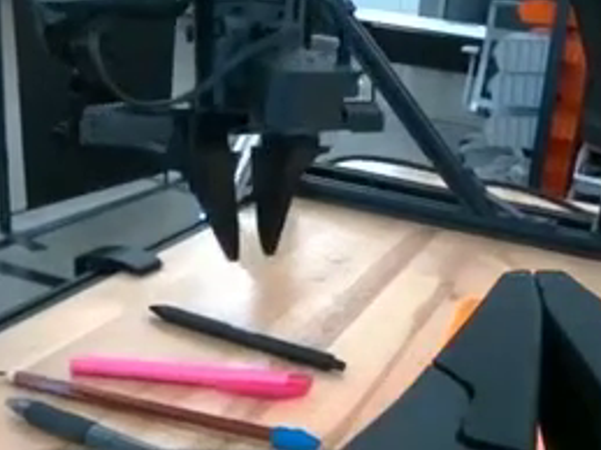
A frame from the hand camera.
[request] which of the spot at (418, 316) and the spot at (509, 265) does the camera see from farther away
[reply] spot at (509, 265)
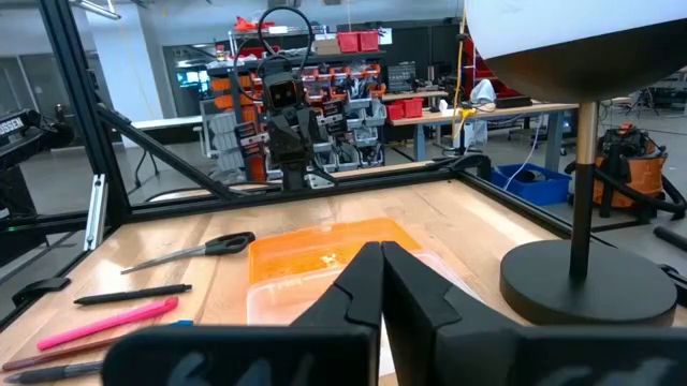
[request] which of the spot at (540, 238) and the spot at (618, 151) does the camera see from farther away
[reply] spot at (618, 151)
